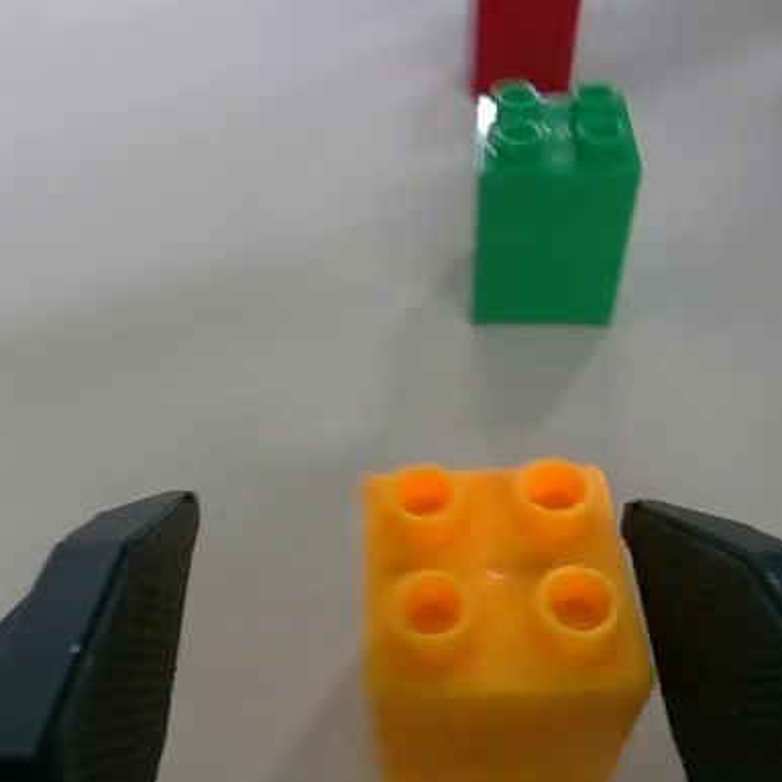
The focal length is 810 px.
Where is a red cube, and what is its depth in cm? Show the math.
Position in the image: (526, 27)
Endpoints: (471, 39), (575, 39)
Size in pixels = 575 - 471 = 104 px
True size: about 2.9 cm
Distance from the camera = focal length * true size / size in pixels = 810 * 2.9 / 104 = 22.6 cm
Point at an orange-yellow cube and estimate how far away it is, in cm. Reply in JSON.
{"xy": [506, 628], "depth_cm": 9.2}
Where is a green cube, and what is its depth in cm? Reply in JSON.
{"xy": [552, 200], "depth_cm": 16.1}
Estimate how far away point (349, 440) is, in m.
0.165
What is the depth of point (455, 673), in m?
0.090
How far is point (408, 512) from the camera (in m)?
0.101
